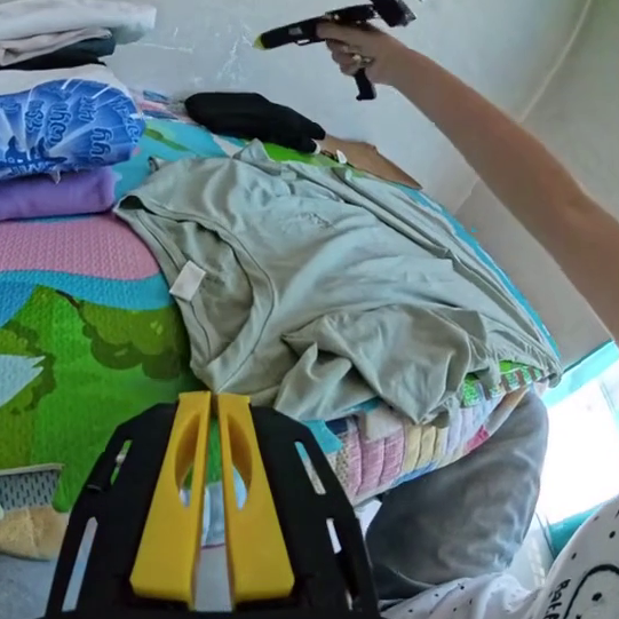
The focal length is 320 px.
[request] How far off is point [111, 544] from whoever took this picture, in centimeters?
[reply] The camera is 4.8 cm from point [111, 544].
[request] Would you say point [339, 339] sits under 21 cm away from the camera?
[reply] no
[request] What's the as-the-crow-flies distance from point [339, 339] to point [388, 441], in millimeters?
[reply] Best guess: 137 mm.
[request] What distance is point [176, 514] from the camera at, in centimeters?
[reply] 6.0 cm.
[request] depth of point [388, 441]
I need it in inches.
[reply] Maybe 13.7 in.
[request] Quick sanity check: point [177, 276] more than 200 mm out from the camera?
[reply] yes
